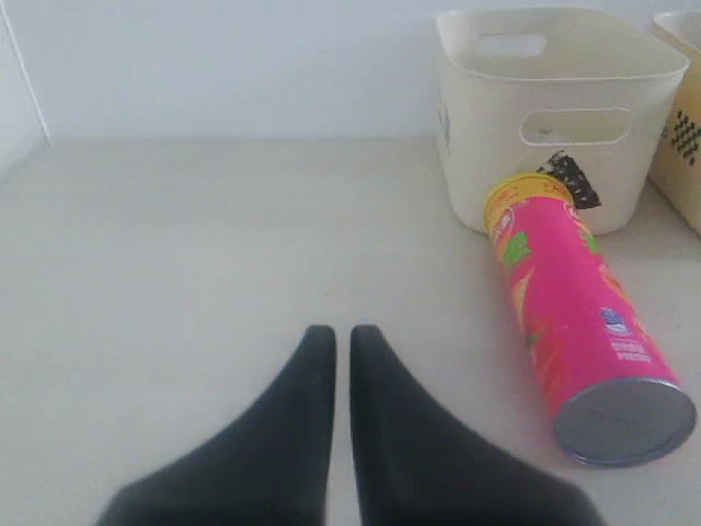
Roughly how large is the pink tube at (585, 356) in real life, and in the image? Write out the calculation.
True size: about 21.9 cm
Edges: (492, 192), (646, 461)
Size in pixels = sqrt((646 - 492)^2 + (461 - 192)^2) = 310 px
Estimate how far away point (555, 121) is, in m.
0.506
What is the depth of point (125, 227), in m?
0.522
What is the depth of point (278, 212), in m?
0.534
